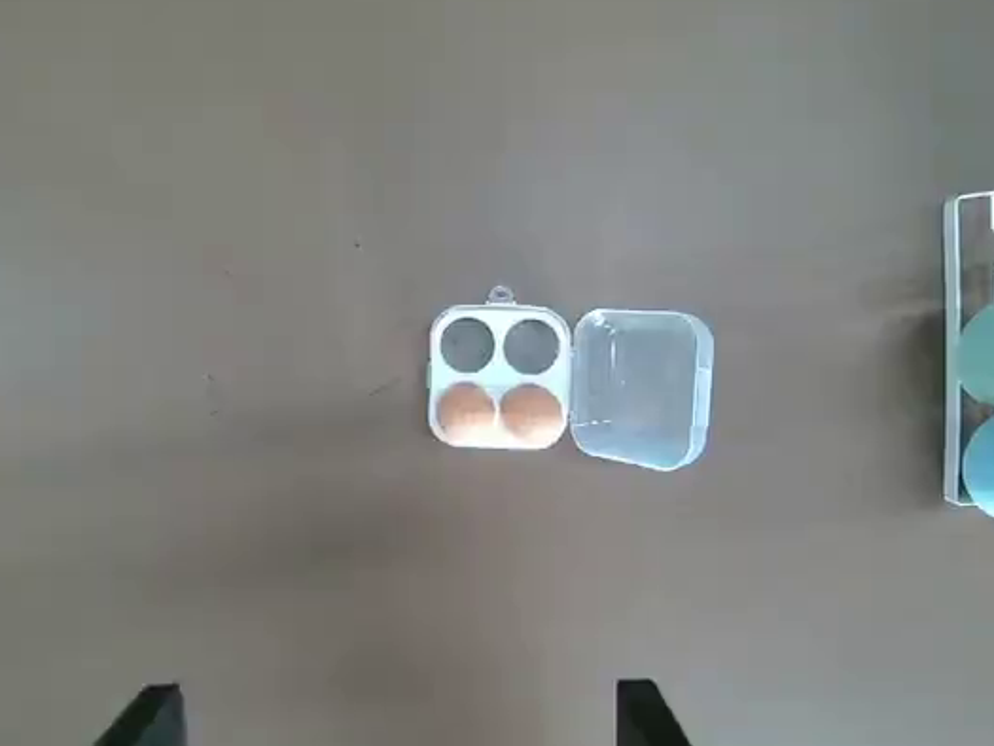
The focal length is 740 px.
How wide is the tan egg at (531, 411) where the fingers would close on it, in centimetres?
4.3 centimetres
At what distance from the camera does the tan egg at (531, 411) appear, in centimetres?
52.5 centimetres
